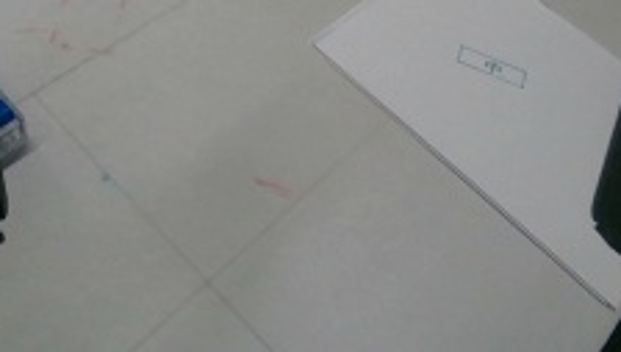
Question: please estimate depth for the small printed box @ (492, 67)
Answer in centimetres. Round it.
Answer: 26 cm

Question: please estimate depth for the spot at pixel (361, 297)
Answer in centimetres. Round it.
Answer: 20 cm

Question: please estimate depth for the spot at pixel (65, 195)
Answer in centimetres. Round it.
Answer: 19 cm

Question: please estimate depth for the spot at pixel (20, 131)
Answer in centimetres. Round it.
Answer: 19 cm

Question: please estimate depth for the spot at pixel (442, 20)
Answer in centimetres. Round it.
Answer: 27 cm

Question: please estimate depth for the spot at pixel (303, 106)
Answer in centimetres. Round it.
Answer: 23 cm

